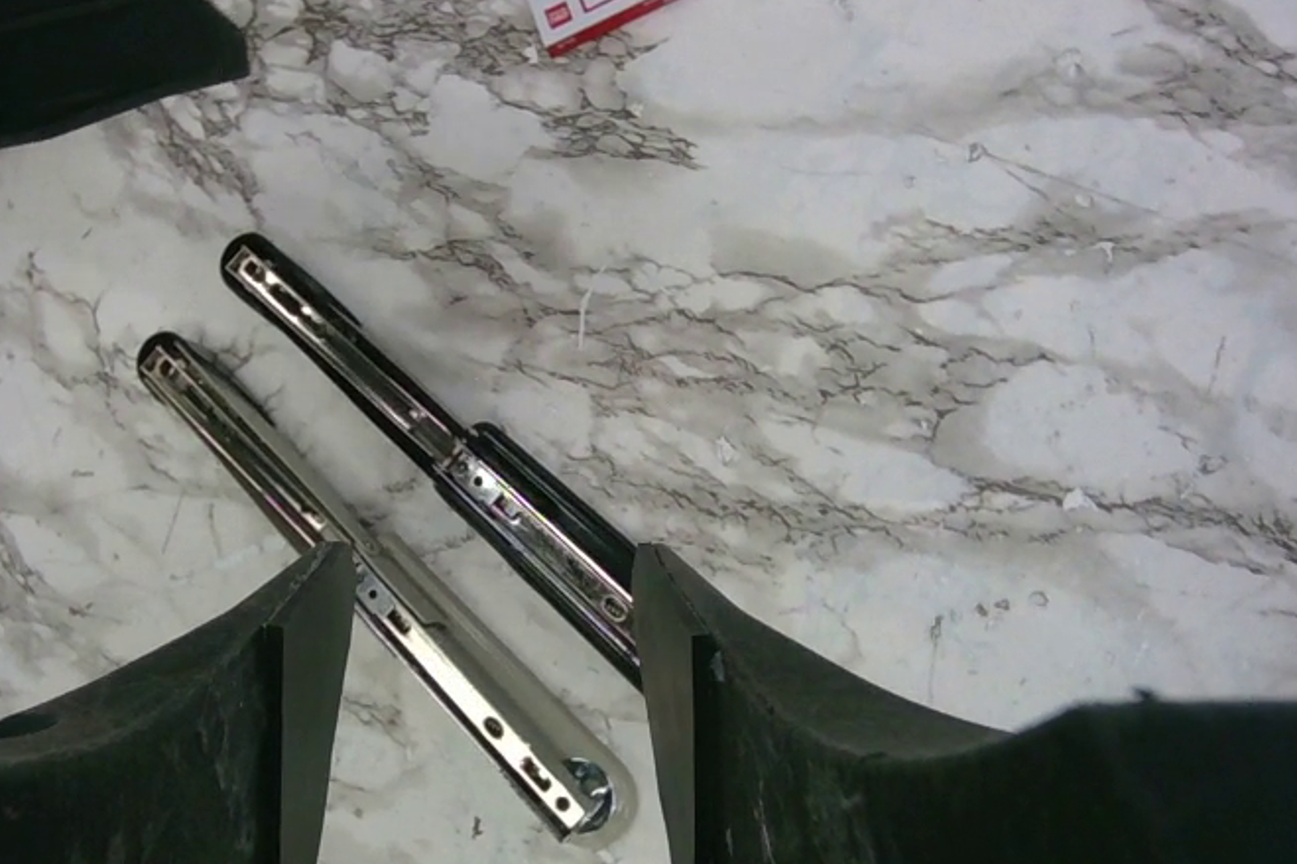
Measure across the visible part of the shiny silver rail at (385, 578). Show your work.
Actual size ≈ 28.6 cm
Edges: (163, 333), (617, 832)
Size in the image = √((617 − 163)² + (832 − 333)²) = 675 px
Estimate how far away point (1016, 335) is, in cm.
30.9
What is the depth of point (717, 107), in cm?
34.7
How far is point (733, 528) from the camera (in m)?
0.331
